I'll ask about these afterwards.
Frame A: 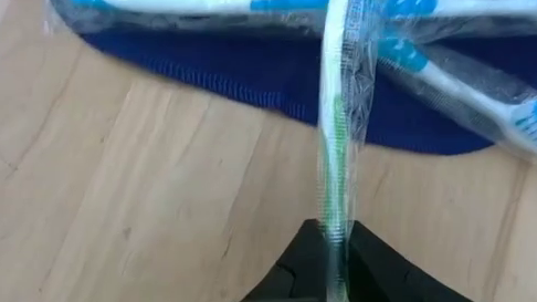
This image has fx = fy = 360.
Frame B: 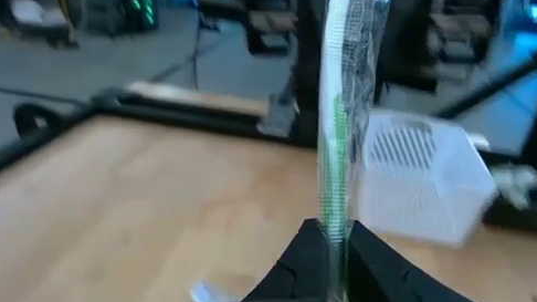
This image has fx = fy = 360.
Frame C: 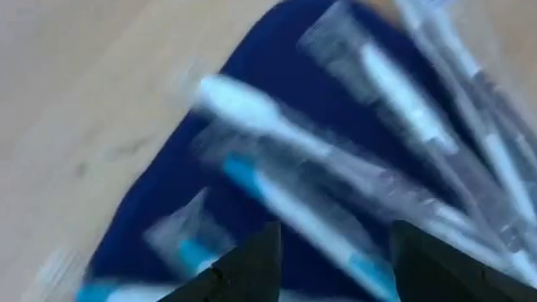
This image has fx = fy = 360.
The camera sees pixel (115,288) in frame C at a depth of 12.6 cm.
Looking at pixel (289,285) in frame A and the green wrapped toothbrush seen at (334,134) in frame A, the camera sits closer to pixel (289,285) in frame A.
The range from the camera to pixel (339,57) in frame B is 10.6 cm.
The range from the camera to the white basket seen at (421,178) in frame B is 35.9 cm.
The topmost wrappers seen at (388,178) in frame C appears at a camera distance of 14.5 cm.
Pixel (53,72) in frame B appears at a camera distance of 330.1 cm.
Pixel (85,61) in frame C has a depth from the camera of 14.4 cm.
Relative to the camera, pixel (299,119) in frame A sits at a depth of 12.7 cm.
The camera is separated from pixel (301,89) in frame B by 57.7 cm.
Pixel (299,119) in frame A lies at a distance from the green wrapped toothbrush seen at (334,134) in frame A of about 2.6 cm.
